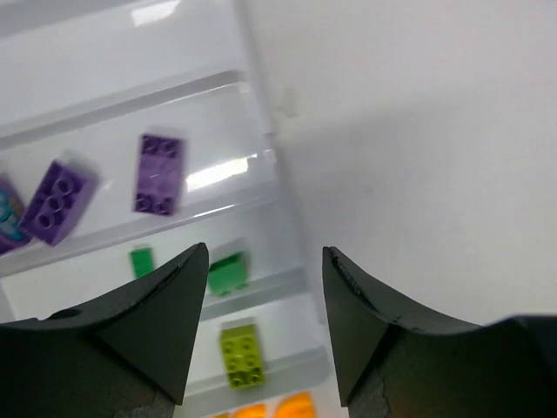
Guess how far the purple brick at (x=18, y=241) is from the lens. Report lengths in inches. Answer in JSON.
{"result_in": 10.6}
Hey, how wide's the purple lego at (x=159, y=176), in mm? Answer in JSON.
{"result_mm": 34}
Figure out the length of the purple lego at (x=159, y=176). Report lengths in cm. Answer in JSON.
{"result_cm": 6.2}
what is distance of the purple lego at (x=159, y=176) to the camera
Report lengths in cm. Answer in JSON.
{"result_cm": 27.7}
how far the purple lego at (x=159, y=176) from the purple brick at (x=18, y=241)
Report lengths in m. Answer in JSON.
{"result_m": 0.124}
